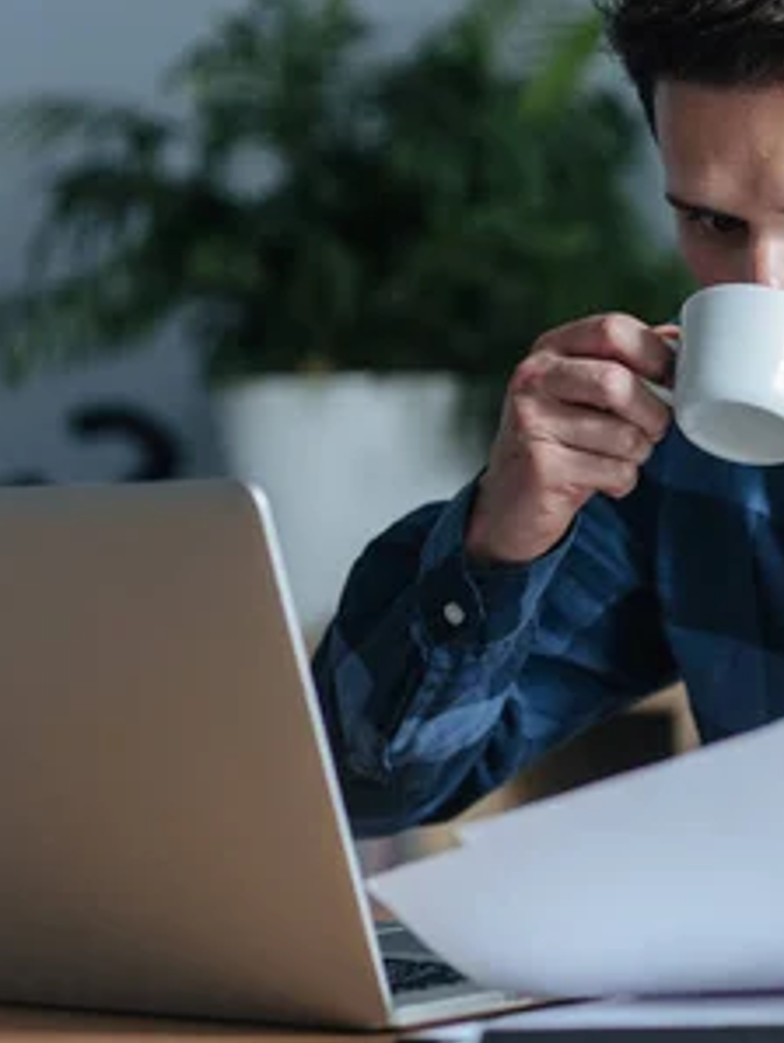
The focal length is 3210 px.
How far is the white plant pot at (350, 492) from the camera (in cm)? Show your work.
Edge pixels: (223, 458), (480, 458)
True size ≈ 25.1 cm
Apparent size = 480 - 223 = 257 px
Depth = focal length × true size / apparent size = 3210 × 25.1 / 257 = 313.5 cm
